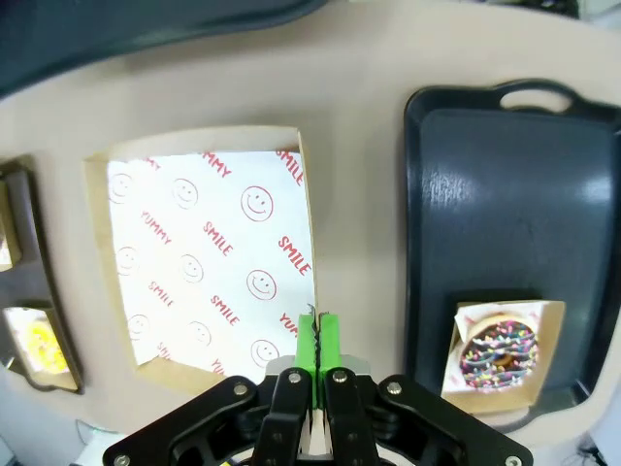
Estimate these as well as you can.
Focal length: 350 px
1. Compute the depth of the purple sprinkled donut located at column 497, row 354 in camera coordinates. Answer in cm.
Somewhere near 32.1 cm.
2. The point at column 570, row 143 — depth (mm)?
That's 292 mm.
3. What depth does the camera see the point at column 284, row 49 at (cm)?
About 31.4 cm from the camera.
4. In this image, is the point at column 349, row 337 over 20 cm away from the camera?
Yes.
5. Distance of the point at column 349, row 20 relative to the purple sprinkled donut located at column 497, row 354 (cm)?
The distance is about 37.1 cm.
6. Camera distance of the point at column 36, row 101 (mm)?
Roughly 360 mm.
